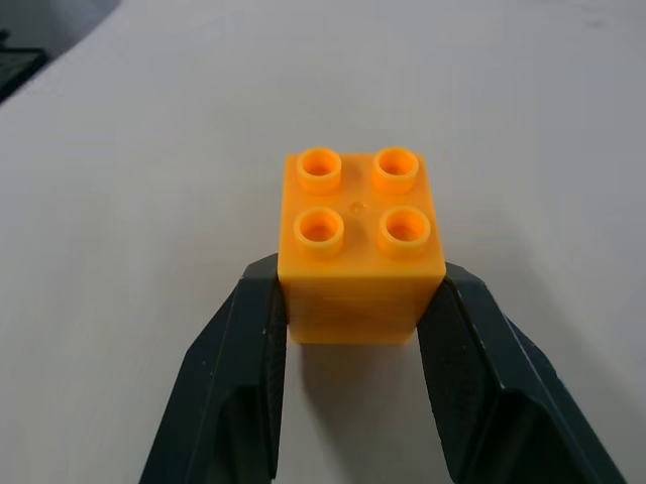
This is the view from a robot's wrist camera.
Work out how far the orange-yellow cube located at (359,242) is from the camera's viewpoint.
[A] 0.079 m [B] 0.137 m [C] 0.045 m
A
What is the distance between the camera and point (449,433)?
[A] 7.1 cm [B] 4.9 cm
A
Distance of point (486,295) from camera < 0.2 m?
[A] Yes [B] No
A
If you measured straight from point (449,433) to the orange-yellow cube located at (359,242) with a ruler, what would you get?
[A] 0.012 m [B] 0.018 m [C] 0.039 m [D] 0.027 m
C
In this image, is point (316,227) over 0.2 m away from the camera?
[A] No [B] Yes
A
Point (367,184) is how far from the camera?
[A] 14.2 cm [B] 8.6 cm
B
